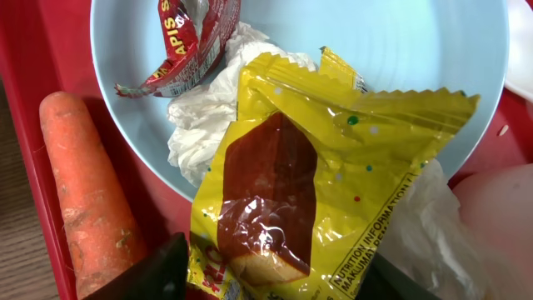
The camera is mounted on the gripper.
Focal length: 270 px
<question>Suppose the robot is aiming for the red wrapper but is positioned above the orange carrot by mistake. To fix this, should it move left or right?</question>
<answer>Right.</answer>
<question>Seen from the reverse side of a transparent slide of this photo, which side of the orange carrot is the red wrapper on: left or right?</question>
<answer>Left.</answer>
<question>Suppose a haze effect is added that grows stronger toward the bottom of the picture; which of the orange carrot or the red wrapper looks hazier?</question>
<answer>The orange carrot.</answer>
